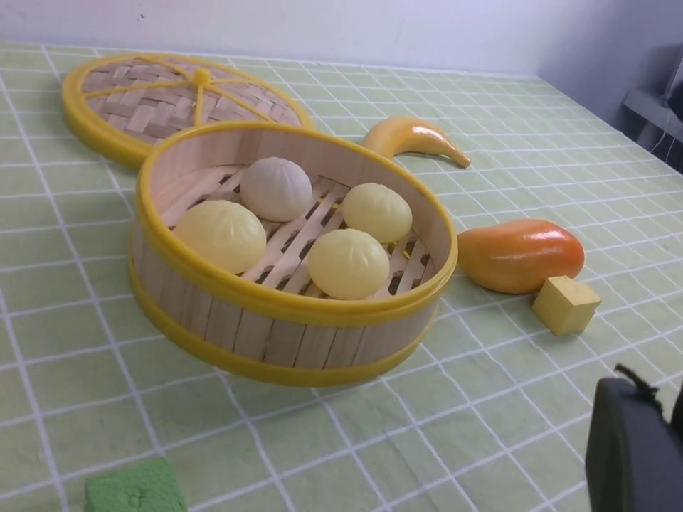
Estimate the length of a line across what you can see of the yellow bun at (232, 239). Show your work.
Real size ~ 5.3 cm
Endpoints: (191, 208), (258, 259)
Apparent size = sqrt((258 - 191)**2 + (259 - 208)**2) = 84 px
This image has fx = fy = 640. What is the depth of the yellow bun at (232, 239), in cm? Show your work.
Distance from the camera = focal length * real size / apparent size = 640 * 5.3 / 84 = 40.4 cm
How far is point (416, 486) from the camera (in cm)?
37.1
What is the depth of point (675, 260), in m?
0.752
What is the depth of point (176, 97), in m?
0.565
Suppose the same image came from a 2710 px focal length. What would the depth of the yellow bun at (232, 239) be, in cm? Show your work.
Distance from the camera = focal length * real size / apparent size = 2710 * 5.3 / 84 = 171.0 cm
